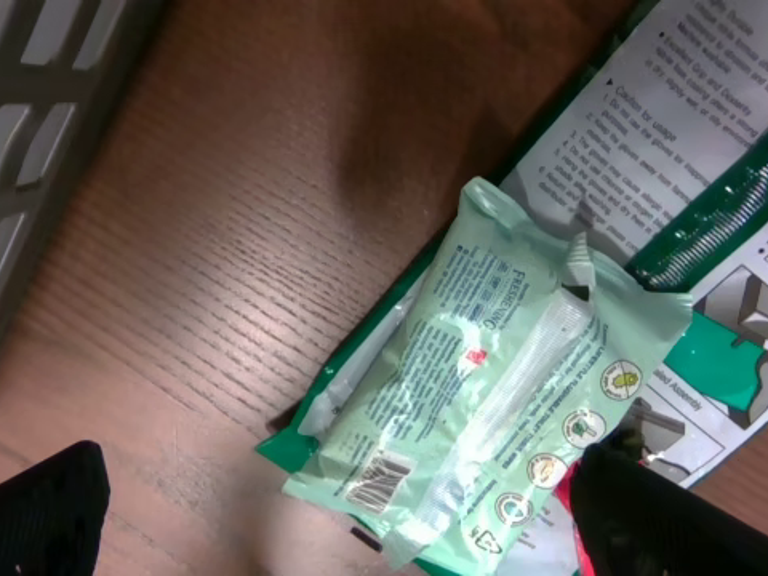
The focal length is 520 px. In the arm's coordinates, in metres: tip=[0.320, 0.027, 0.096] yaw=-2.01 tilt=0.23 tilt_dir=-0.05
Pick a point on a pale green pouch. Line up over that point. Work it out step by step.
Pale green pouch: pixel (514, 365)
Where the gripper would land: (358, 308)
Gap right in the picture: about 0.051 m
Gap up in the picture: about -0.007 m
Picture right, in the arm's axes = (cos(yaw), sin(yaw)) = (cos(-2.01), sin(-2.01)) = (-0.425, -0.905)
Picture up, in the arm's axes = (-sin(yaw), cos(yaw)) = (0.905, -0.425)
Move = gap right * picture right + gap up * picture up = 0.051 * (-0.425, -0.905) + (-0.007) * (0.905, -0.425) = (-0.028, -0.043) m
Target = tip + move = (0.320, 0.027) + (-0.028, -0.043) = (0.292, -0.016) m
Length of the move = sqrt((-0.028)^2 + (-0.043)^2) = 0.051 m
Lined up before moving (within 0.02 m)? 0.051 >= 0.02, so no
